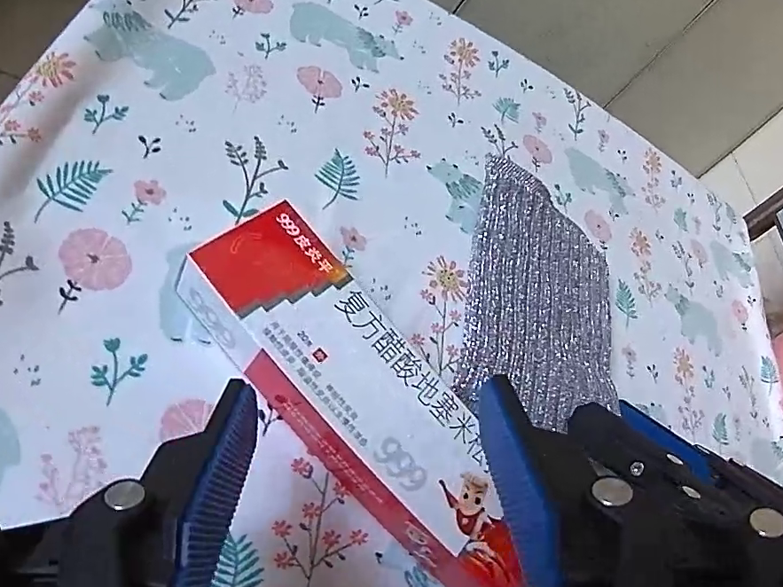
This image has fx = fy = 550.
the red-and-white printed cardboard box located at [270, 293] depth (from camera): 15.0 centimeters
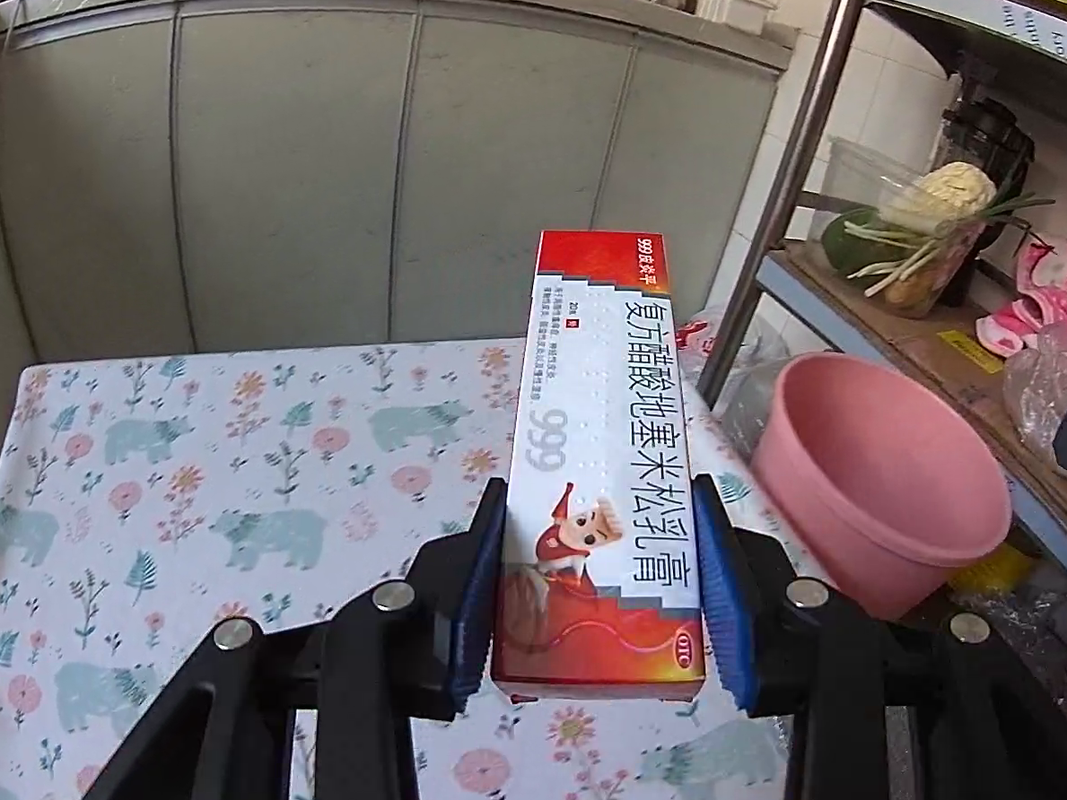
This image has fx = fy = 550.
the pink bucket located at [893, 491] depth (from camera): 48.0 centimeters
